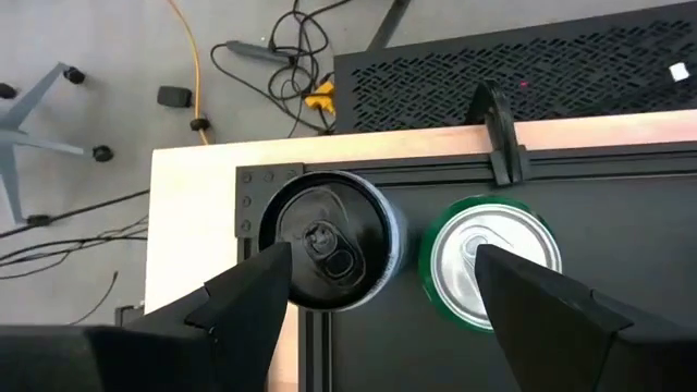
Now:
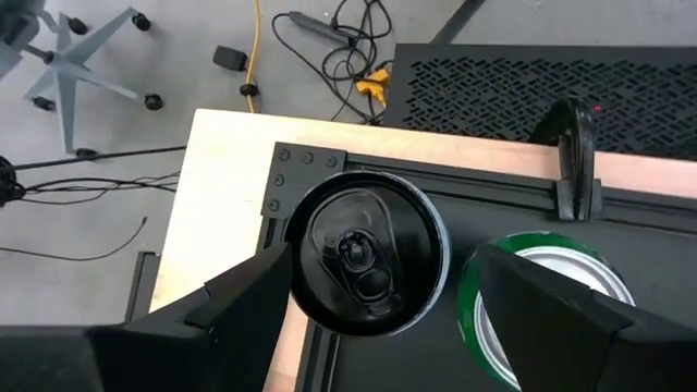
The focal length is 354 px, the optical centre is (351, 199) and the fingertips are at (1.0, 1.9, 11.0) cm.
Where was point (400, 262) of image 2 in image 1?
[358, 241]
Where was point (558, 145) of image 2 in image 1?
[485, 123]
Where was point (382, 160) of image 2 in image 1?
[337, 165]
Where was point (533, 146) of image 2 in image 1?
[465, 127]
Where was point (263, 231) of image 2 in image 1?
[240, 251]
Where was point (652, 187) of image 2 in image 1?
[569, 144]
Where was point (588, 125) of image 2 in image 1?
[504, 101]
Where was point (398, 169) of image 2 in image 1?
[351, 169]
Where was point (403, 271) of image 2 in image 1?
[361, 248]
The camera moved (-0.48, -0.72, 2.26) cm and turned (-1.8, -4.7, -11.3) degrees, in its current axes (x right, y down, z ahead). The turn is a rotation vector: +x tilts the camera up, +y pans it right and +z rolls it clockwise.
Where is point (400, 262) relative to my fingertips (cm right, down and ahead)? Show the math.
Same point in image 1: (358, 241)
Lens distortion: small
Corrected for the turn = (358, 241) rotated by (1.8, 4.7, 11.3) degrees = (380, 233)
Shift in y = 233 - 262 = -29 px
Pixels from centre = 233 - 199 = 34 px
Depth = (focal length · move down - pixels from centre · move ahead) / shift = (354 · (-0.72) - 34 · 2.26) / (-29) = (-254.88 - 76.84) / (-29) = -331.72 / (-29) = 11.4 cm
Right of the camera = (x - centre x) · depth / focal length = (400 - 351) · 11.4 / 354 = 1.6 cm
Down from the camera = (y - centre y) · depth / focal length = (262 - 199) · 11.4 / 354 = 2.0 cm
From the fingertips = (right, down, depth) - fingertips = (1.6, 2.0, 11.4) - (1.0, 1.9, 11.0) = (0.6, 0.1, 0.4) cm
Is that point where the fingertips would close? yes
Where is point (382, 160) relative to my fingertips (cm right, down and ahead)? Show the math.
Same point in image 1: (337, 165)
Lens distortion: small
Corrected for the turn = (337, 165) rotated by (1.8, 4.7, 11.3) degrees = (374, 155)
Shift in x = 374 - 382 = -8 px, too small to triangulate
Estimated depth ≈ 26.2 cm
Right of the camera = (x - centre x) · depth / focal length = (382 - 351) · 26.2 / 354 = 2.3 cm
Down from the camera = (y - centre y) · depth / focal length = (160 - 199) · 26.2 / 354 = -2.9 cm
From the fingertips = (right, down, depth) - fingertips = (2.3, -2.9, 26.2) - (1.0, 1.9, 11.0) = (1.3, -4.8, 15.2) cm
Is that point where the fingertips would close? no
